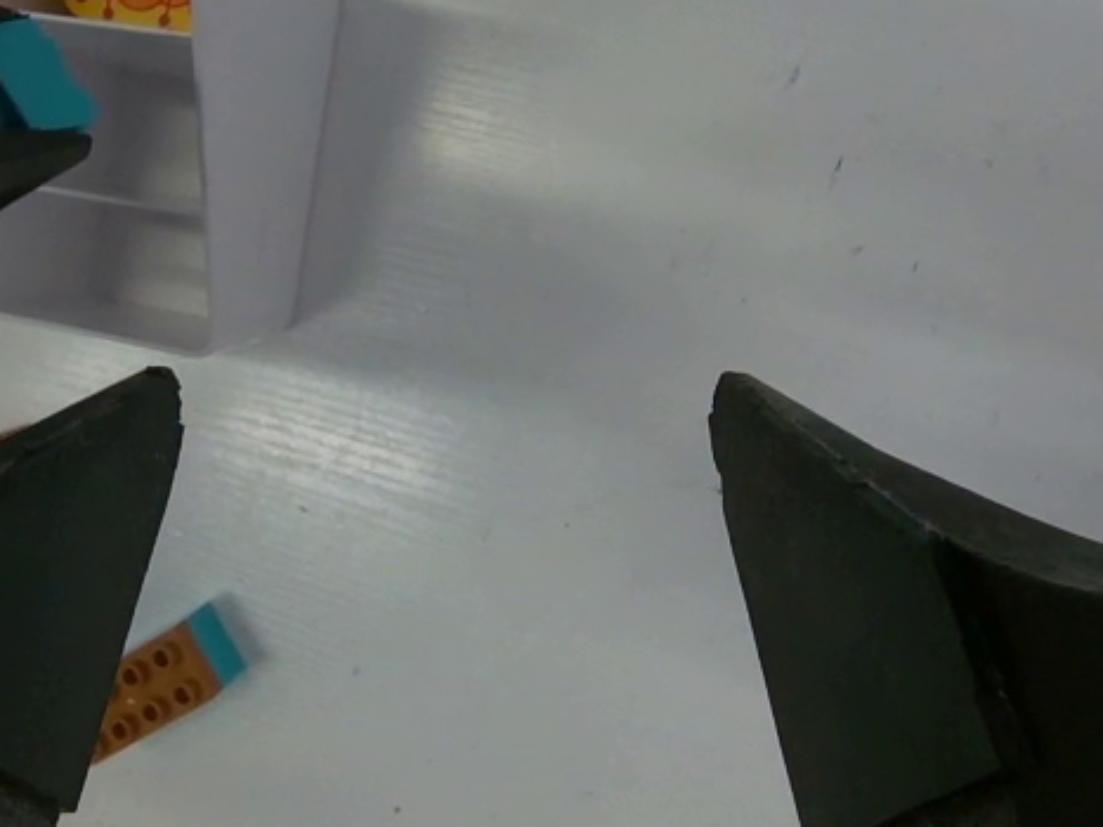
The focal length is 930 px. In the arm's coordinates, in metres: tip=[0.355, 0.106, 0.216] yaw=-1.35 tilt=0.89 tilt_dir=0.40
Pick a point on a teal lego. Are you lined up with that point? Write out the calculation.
Teal lego: at (12, 86)
Going straight down, the gripper lands at: (588, 325)
Error right in the picture ≈ -0.125 m
Error up in the picture ≈ 0.066 m
Picture right, in the arm's axes = (cos(yaw), sin(yaw)) = (cos(-1.35), sin(-1.35)) = (0.219, -0.976)
Picture up, in the arm's axes = (-sin(yaw), cos(yaw)) = (0.976, 0.219)
Move = error right × picture right + error up × picture up = -0.125 × (0.219, -0.976) + 0.066 × (0.976, 0.219) = (0.037, 0.136) m
Target = tip + move = (0.355, 0.106) + (0.037, 0.136) = (0.392, 0.242) m
Distance to move = √(0.037² + 0.136²) = 0.141 m
Lined up (within 0.02 m)? 0.141 ≥ 0.02, so no
